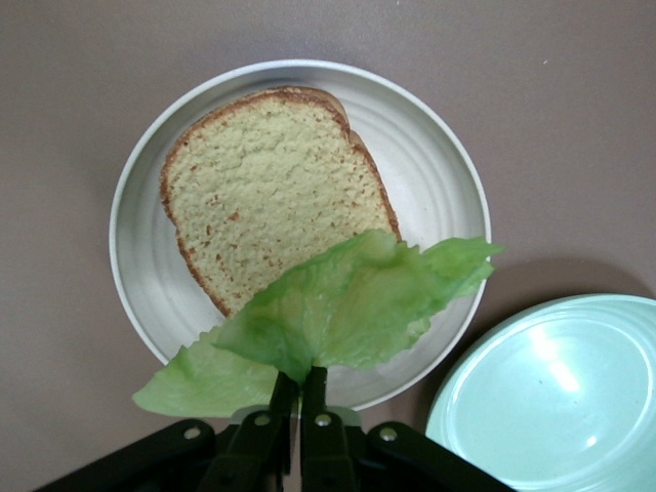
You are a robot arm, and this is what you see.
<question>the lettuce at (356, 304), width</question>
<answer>1.5 inches</answer>
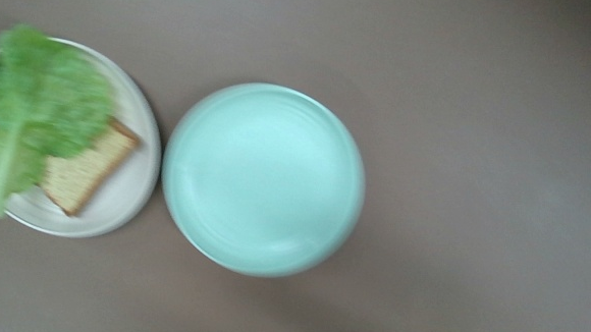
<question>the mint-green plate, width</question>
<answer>8.2 inches</answer>
